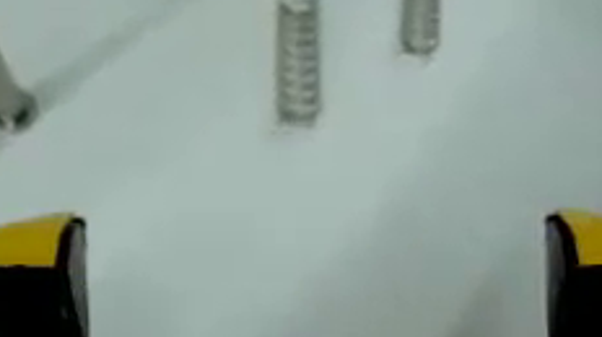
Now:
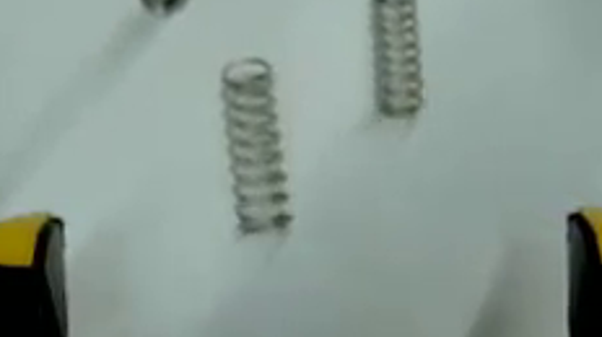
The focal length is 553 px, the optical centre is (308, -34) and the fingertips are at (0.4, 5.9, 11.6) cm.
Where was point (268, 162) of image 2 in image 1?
[306, 72]
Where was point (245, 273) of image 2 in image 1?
[275, 157]
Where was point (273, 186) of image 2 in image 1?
[308, 92]
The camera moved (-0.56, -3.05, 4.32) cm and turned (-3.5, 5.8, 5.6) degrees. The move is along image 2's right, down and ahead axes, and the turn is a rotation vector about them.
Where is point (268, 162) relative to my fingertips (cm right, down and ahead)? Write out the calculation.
Match in image 1: (306, 72)
Lens distortion: small
With the camera's turn undone = (306, 72) rotated by (3.5, -5.8, -5.6) degrees = (259, 40)
Parallax in y = 40 - 162 = -122 px
Pixels from centre = 40 - (-34) = 74 px
Depth = (focal length * move down - pixels from centre * move ahead) / parallax = (553 * (-3.05) - 74 * 4.32) / (-122) = (-1686.65 - 319.68) / (-122) = -2006.33 / (-122) = 16.4 cm
Right of the camera ≈ -1.2 cm
Down from the camera ≈ 6.1 cm
Offset = (right, down, depth) - fingertips = (-1.2, 6.1, 16.4) - (0.4, 5.9, 11.6) = (-1.6, 0.2, 4.8) cm
Between the fingers? no
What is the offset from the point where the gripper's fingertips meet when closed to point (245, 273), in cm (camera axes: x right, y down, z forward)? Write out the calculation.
Match in image 1: (275, 157)
Lens distortion: too large to triangulate
Estimated depth ≈ 13.5 cm
Right of the camera ≈ -1.7 cm
Down from the camera ≈ 8.5 cm
Offset = (right, down, depth) - fingertips = (-1.7, 8.5, 13.5) - (0.4, 5.9, 11.6) = (-2.1, 2.6, 1.9) cm
Between the fingers? no
